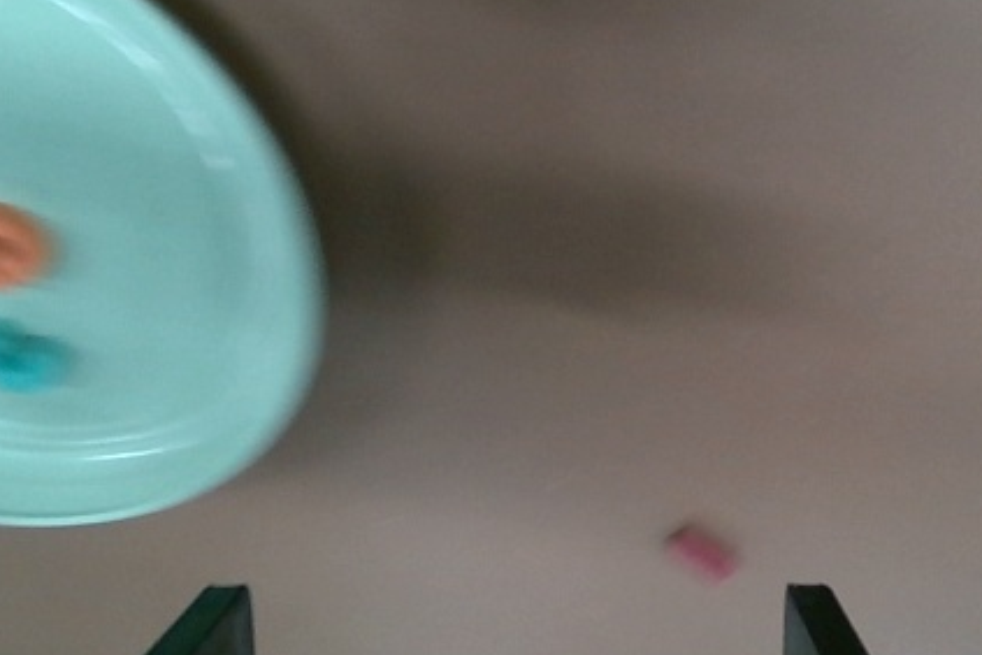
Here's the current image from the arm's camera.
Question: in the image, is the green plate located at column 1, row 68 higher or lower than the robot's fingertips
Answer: Higher

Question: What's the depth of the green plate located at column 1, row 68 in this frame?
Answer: Approximately 23 cm

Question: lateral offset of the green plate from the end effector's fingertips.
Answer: 14 cm left

